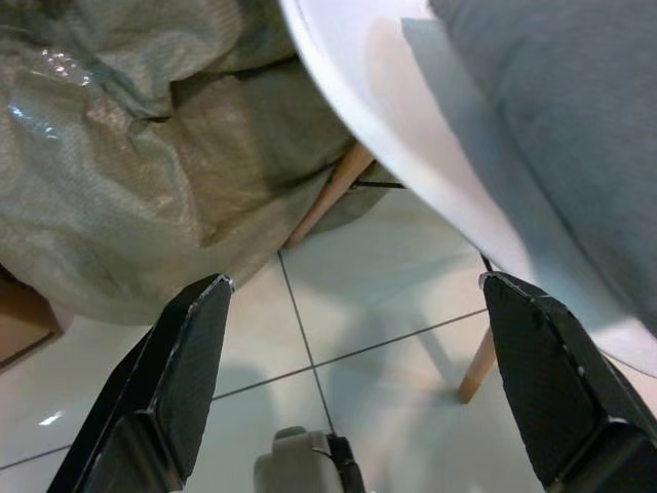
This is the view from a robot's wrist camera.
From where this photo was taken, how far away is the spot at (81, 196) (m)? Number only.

0.314

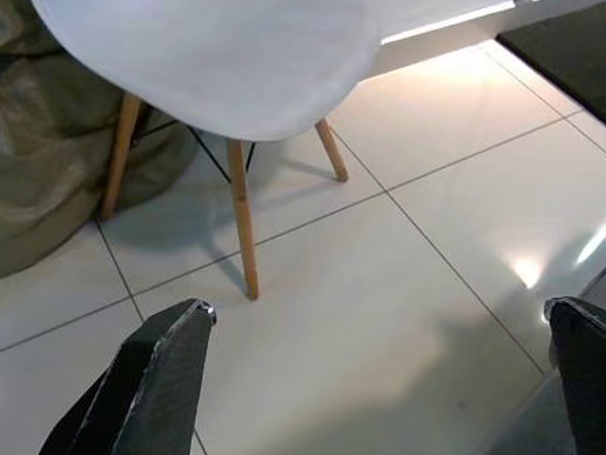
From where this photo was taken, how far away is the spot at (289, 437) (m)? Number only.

0.881

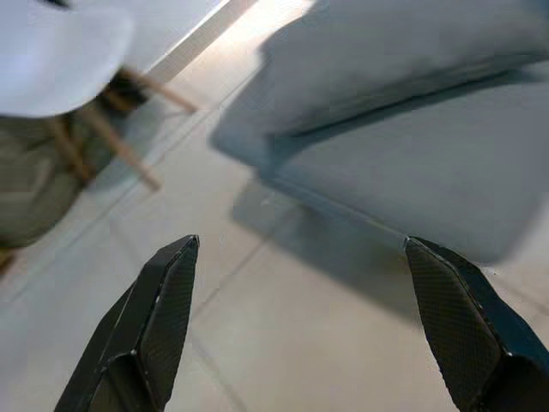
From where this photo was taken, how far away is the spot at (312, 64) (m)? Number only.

0.511

